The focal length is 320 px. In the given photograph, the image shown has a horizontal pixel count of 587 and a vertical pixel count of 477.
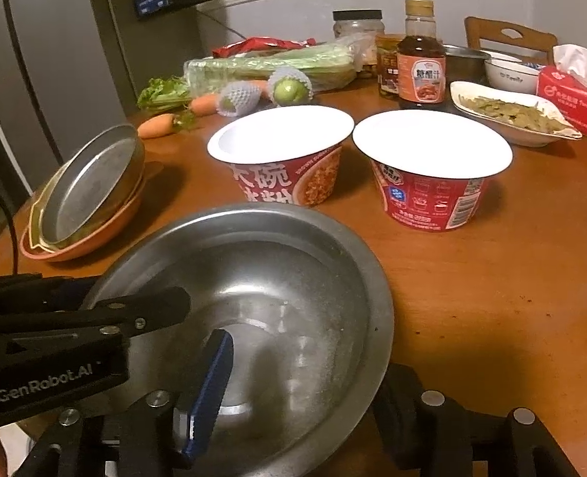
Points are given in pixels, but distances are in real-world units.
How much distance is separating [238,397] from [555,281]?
0.642 feet

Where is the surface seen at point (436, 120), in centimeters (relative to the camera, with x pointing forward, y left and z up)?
(22.2, -11.2, 9.6)

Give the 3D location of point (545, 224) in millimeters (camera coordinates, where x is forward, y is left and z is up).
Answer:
(184, -190, 14)

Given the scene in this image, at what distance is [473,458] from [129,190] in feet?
0.878

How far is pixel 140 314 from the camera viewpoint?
0.389ft

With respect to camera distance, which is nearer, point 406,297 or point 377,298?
point 377,298

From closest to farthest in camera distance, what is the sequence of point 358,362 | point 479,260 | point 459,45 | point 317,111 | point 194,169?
point 358,362
point 479,260
point 317,111
point 194,169
point 459,45

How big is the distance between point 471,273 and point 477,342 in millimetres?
47

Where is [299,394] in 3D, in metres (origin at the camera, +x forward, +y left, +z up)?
(0.127, -0.003, -0.068)

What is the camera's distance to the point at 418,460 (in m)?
0.060

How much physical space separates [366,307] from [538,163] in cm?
27.9

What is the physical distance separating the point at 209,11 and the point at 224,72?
109.6 centimetres

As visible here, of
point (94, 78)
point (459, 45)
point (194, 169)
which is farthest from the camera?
point (459, 45)

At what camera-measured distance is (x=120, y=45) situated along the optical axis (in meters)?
0.777

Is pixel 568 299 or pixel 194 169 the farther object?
pixel 194 169

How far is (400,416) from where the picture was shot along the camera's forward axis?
7.0 centimetres

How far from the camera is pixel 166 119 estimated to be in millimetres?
412

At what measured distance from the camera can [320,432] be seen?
0.248 ft

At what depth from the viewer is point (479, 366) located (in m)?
0.123

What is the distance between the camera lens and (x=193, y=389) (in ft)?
0.261

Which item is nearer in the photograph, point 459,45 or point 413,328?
point 413,328

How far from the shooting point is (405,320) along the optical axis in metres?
0.150

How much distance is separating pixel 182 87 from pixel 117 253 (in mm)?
383
